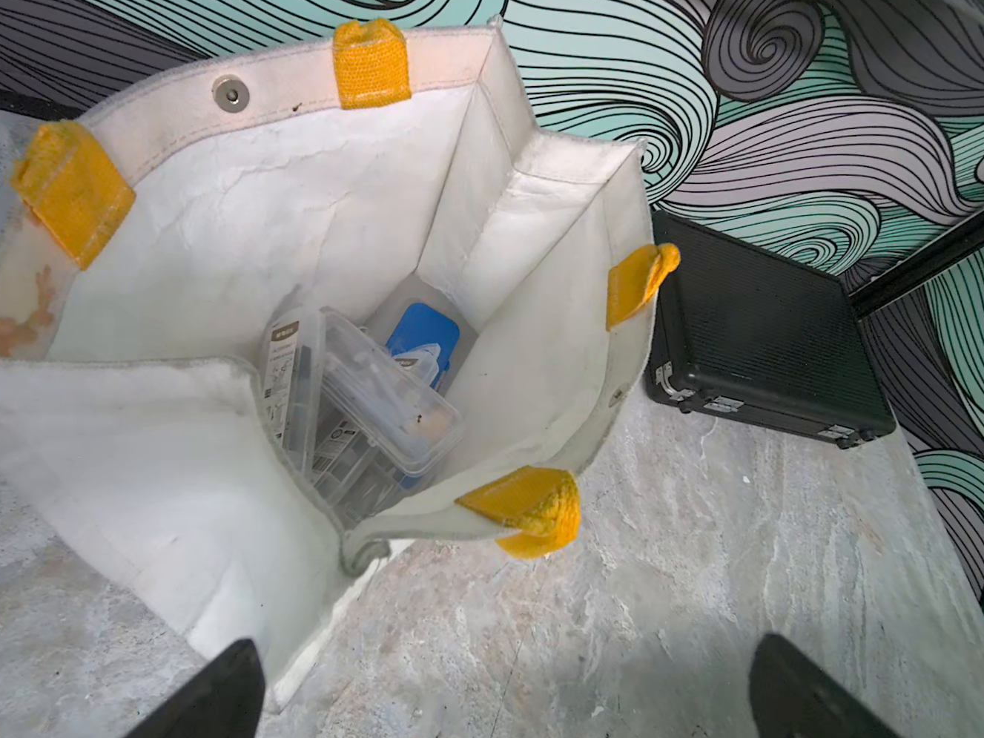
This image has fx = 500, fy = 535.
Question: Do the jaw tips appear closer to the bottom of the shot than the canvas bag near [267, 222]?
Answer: yes

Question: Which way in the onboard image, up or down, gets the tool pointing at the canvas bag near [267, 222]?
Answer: up

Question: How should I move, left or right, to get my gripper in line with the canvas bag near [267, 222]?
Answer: left

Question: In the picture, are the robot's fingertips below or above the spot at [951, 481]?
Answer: below

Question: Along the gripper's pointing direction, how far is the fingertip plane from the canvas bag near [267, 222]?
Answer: approx. 8.5 inches

